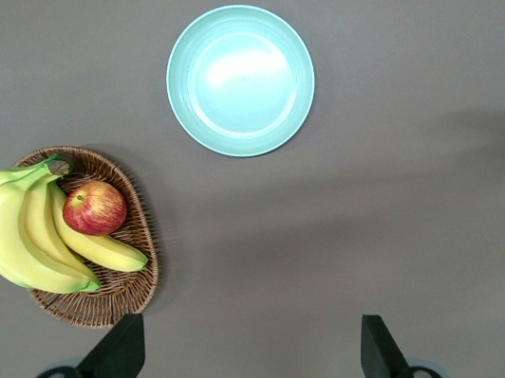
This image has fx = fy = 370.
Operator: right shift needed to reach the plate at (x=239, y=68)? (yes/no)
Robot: no
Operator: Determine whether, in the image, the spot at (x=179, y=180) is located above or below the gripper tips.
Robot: above
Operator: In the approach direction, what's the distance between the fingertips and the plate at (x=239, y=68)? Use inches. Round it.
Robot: 14 inches
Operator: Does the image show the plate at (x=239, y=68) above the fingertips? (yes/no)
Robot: yes
